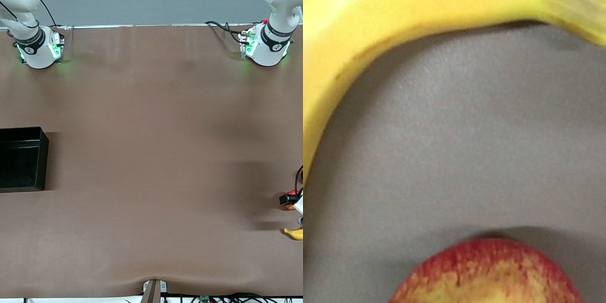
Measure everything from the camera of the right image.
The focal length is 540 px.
* **depth order the spot at pixel (452, 202) vs the banana near (331, 87) - farther:** spot at pixel (452, 202)
* **spatial distance the banana near (331, 87) to the spot at pixel (333, 189) (centimeters):** 5.2
* **line length the spot at pixel (452, 202) to the spot at pixel (534, 30) (centimeters):** 6.9
* **the spot at pixel (584, 138) depth (from camera) (centimeters):** 18.7
* **camera depth of the spot at pixel (534, 30) (centimeters):** 18.6
* **the spot at pixel (365, 160) depth estimate (centimeters):** 20.6
* **depth at the spot at pixel (333, 189) (centimeters):** 21.0
* **the spot at pixel (387, 74) depth value (centimeters):** 20.0
